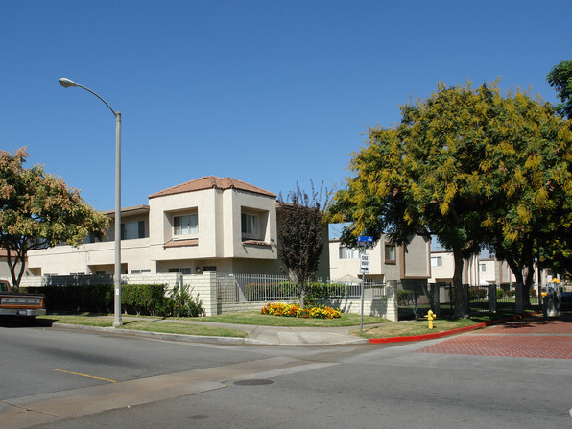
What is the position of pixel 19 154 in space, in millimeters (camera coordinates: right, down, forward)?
(-12146, -2713, 25229)

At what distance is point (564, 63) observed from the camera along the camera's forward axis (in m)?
21.9

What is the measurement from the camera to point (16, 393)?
899cm

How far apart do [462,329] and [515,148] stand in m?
7.37

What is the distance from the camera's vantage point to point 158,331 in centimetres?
1841

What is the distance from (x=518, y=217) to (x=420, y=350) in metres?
7.21

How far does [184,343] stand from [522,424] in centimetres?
1167

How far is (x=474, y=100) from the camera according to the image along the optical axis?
20.9m

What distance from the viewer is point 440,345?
1665 cm

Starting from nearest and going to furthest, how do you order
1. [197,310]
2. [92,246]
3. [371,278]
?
[197,310] < [92,246] < [371,278]

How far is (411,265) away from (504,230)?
32.2 metres

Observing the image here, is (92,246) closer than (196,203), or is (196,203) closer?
(196,203)

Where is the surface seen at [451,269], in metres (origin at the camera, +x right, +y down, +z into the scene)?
(18.33, 6.06, 61.34)

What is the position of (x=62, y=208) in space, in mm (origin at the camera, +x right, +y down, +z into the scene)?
(-10246, -263, 25404)

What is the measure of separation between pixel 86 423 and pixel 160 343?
9.50 meters

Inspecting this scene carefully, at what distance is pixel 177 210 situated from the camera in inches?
1337

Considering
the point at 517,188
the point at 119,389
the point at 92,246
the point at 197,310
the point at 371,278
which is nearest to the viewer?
the point at 119,389

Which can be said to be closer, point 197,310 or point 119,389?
point 119,389

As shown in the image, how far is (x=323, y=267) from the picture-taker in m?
38.1

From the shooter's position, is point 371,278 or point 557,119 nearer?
point 557,119

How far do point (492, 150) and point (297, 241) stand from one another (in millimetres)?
8846

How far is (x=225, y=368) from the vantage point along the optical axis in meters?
11.9

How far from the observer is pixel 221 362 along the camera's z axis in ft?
41.6
